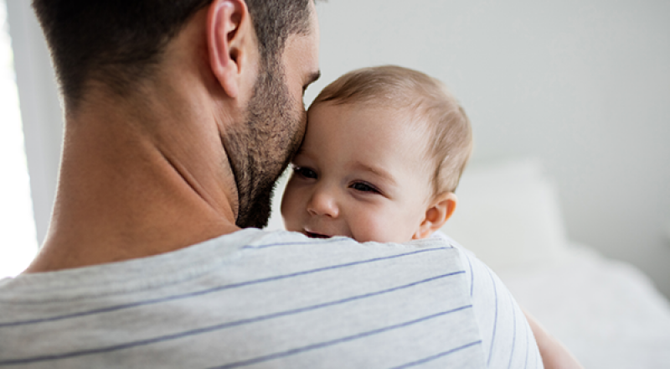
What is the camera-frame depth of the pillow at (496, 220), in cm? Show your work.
Edge pixels: (442, 228), (565, 228)
Real span across the view ≈ 20.2 cm
Span in pixels = 565 - 442 = 123 px
Focal length ≈ 770 px
Distance = focal length · real span / span in pixels = 770 · 20.2 / 123 = 126.5 cm
